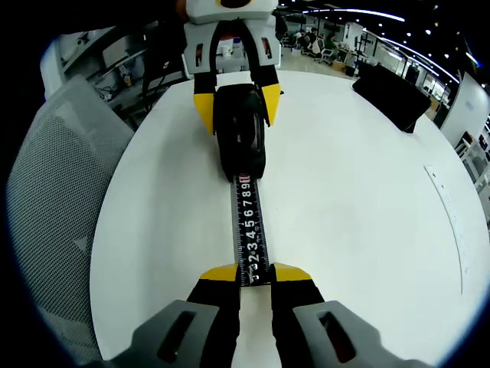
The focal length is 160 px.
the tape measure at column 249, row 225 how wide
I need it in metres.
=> I'd estimate 0.023 m.
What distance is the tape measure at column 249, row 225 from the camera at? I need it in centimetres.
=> Somewhere near 13.3 cm.
